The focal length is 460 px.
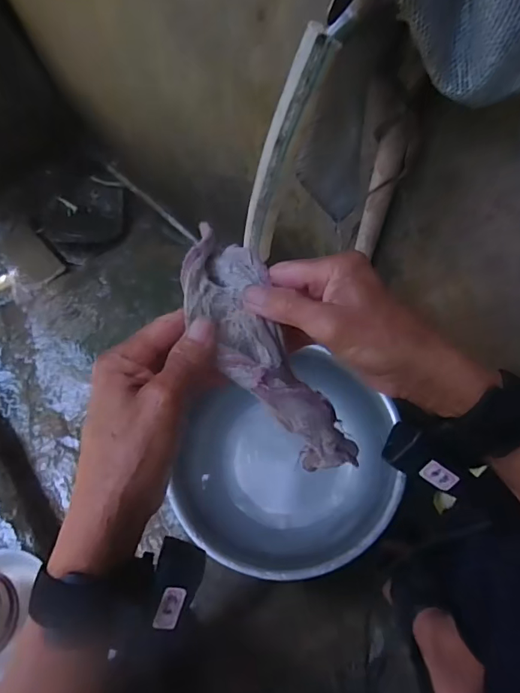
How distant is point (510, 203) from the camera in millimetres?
405

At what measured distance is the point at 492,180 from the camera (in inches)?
15.97

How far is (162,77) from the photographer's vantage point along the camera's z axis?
722mm

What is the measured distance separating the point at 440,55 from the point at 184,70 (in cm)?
45.9

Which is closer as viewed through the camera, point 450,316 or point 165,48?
point 450,316

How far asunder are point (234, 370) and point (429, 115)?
28.3cm

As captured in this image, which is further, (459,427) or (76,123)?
(76,123)

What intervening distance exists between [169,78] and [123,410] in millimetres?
629

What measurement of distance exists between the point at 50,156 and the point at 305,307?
1165mm

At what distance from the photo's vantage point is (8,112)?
3.662ft

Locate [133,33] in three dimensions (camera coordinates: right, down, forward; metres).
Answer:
(-0.188, -0.468, 0.694)

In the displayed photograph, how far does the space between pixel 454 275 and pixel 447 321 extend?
8.1 cm

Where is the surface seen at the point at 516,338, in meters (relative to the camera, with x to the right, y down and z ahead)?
(0.279, -0.009, 0.506)

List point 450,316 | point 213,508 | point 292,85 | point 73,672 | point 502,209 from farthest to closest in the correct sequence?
point 213,508, point 450,316, point 502,209, point 292,85, point 73,672

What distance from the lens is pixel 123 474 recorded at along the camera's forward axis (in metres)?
0.257

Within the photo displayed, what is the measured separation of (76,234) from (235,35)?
79.6 cm

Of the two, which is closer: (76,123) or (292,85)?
(292,85)

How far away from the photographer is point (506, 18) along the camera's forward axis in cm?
27.7

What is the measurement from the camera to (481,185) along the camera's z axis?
1.372ft

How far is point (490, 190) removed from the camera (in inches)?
16.23

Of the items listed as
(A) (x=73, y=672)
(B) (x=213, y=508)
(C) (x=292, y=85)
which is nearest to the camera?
(A) (x=73, y=672)

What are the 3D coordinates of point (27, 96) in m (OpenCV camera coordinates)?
(-0.559, -0.602, 1.117)

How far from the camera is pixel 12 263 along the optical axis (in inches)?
45.04
